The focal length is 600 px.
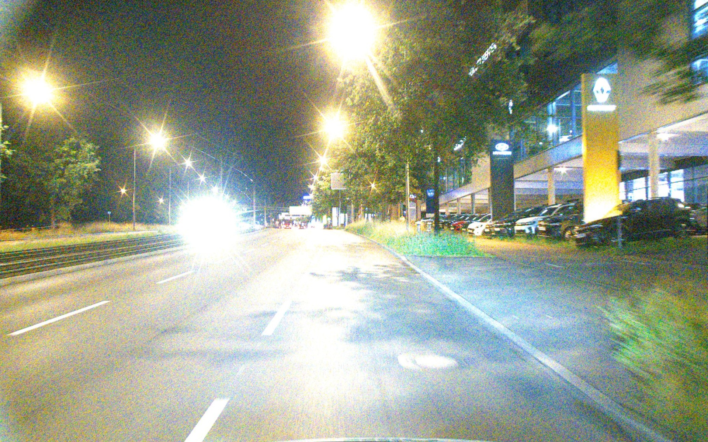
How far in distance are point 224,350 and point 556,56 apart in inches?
194

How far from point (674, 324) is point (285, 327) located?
15.9 ft

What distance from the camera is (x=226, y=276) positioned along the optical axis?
1546 cm

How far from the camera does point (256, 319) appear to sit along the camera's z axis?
29.4 ft

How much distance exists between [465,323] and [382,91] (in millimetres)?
16867

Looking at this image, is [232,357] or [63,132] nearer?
[232,357]

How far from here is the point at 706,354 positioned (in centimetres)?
524

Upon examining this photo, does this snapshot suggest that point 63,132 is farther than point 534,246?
Yes

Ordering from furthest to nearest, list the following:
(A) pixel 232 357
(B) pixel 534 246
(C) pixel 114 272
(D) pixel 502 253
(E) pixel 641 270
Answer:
(B) pixel 534 246, (D) pixel 502 253, (C) pixel 114 272, (E) pixel 641 270, (A) pixel 232 357

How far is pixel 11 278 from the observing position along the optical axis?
587 inches

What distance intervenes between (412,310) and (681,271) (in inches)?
277

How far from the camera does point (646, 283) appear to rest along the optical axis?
38.1 ft

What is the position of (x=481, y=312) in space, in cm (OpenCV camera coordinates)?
(198, 147, 967)

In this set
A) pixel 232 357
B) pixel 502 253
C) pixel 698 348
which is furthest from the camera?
pixel 502 253

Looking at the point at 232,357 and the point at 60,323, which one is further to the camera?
the point at 60,323

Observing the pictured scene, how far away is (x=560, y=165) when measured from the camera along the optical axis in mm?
38828

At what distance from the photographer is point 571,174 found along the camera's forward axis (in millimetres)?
46631

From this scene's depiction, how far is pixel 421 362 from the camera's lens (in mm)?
6450

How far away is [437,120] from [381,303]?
10.9m

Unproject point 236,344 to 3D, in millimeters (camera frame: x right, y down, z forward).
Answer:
(-1493, 1473, 7236)

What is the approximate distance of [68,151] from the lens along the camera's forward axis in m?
55.8

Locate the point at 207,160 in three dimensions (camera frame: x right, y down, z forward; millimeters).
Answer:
(-14912, -5281, 58243)

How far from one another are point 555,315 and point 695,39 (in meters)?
4.54
